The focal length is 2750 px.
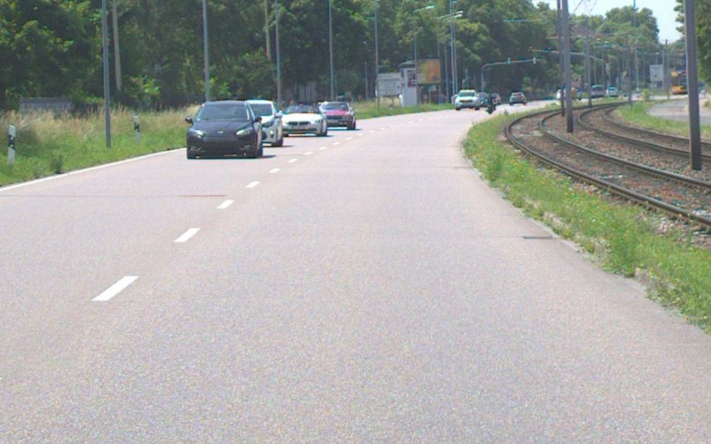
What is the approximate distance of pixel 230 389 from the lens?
14.4 meters

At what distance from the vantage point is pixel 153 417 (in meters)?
13.0

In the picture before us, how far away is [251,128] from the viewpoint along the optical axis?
70.5 m

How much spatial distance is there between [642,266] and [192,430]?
1230cm

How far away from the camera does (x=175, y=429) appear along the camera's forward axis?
12.7 metres

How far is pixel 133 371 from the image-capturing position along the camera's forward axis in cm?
1532

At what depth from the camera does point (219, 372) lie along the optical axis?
1535 cm

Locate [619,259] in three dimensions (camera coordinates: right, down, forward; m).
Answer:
(2.50, 0.35, 26.02)

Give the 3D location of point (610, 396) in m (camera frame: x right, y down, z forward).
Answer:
(1.31, 0.89, 14.18)

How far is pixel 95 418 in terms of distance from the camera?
13028 millimetres

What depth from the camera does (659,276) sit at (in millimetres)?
23577

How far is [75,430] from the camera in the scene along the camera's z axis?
41.3ft

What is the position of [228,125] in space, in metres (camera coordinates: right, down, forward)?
(-3.26, -2.46, 70.85)

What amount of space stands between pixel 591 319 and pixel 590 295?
2.40 metres
